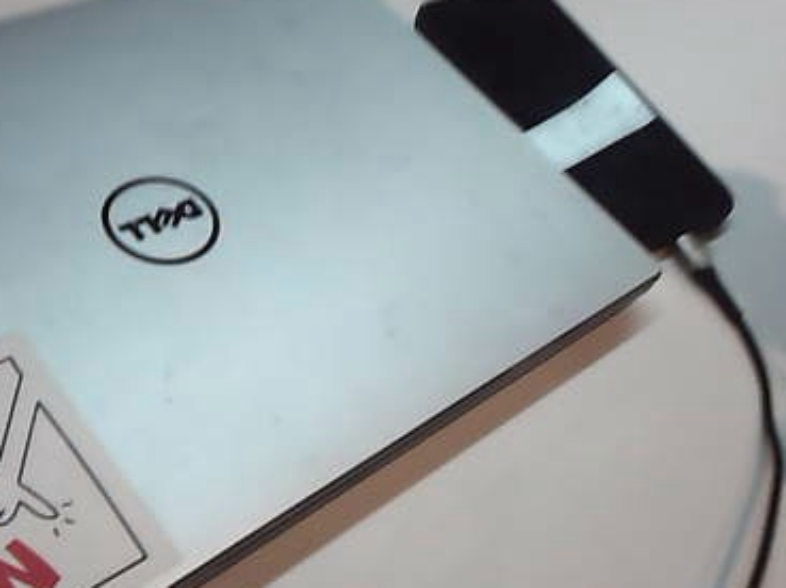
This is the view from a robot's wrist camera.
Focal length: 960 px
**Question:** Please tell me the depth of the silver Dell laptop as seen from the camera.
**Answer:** 0.307 m.

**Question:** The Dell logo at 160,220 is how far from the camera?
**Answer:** 0.336 m.

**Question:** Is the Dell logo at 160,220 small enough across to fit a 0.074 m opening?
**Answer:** Yes.

